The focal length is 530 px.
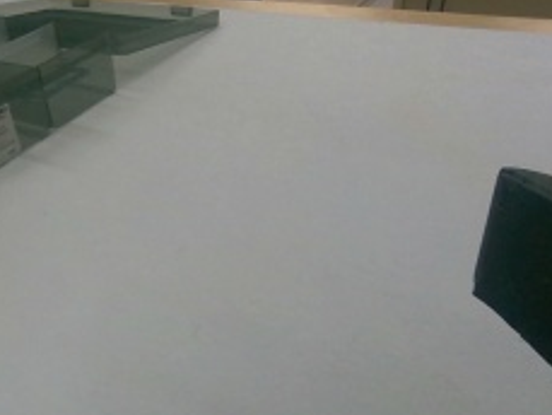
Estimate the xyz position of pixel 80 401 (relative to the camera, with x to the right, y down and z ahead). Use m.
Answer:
(-0.058, 0.058, 0.150)

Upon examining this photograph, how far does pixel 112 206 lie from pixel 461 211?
0.146 m

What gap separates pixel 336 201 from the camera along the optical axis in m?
0.228

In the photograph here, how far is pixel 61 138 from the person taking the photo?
11.15 inches

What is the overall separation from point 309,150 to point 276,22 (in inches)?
8.24

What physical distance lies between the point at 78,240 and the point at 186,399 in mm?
90

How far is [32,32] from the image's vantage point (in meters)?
0.315

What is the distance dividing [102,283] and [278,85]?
191mm

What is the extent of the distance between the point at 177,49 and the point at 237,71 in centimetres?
6.6

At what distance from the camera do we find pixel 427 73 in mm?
335

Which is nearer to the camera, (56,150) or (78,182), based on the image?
(78,182)

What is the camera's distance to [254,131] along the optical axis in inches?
11.24

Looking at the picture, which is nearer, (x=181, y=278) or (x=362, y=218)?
(x=181, y=278)

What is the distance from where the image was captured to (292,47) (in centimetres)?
38.9

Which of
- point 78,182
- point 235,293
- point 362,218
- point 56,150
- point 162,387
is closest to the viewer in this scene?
point 162,387

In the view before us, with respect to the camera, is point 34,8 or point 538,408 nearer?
point 538,408

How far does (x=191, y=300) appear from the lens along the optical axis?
0.601 feet

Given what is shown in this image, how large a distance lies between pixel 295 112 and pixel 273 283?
5.53 inches

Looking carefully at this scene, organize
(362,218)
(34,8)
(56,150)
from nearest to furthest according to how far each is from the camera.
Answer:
(362,218) < (56,150) < (34,8)

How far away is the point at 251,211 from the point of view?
0.729ft

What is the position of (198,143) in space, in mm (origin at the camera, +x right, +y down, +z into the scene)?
(-41, -34, 275)

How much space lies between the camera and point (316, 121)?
11.53 inches

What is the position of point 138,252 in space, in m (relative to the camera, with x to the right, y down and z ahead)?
(-0.054, 0.018, 0.202)
